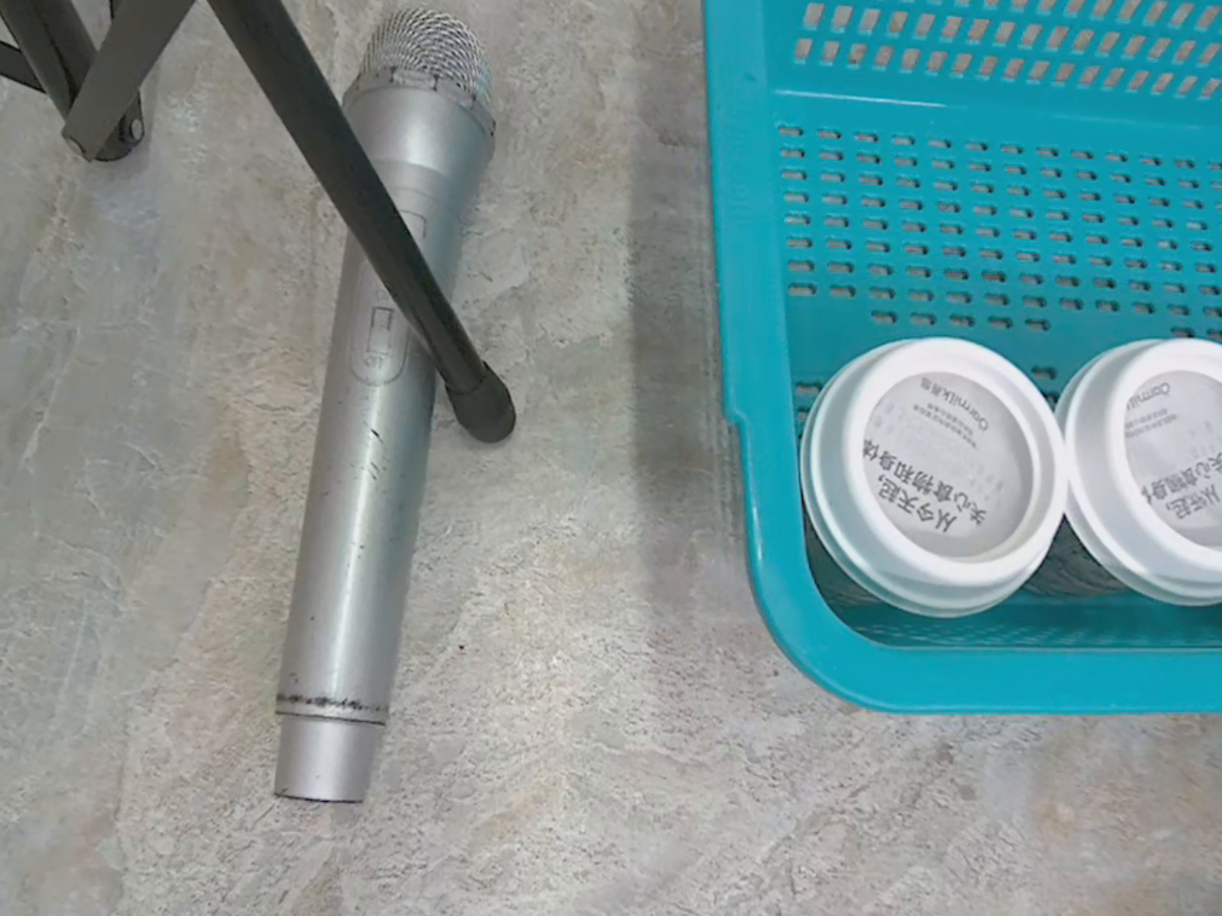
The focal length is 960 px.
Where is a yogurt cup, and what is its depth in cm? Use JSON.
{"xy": [927, 442], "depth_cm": 25.9}
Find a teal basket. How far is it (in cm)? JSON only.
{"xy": [1155, 61], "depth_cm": 36.7}
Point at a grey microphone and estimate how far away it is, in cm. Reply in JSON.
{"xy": [423, 97], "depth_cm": 29.4}
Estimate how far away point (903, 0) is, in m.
0.339
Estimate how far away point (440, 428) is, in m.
0.313
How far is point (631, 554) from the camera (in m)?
0.311
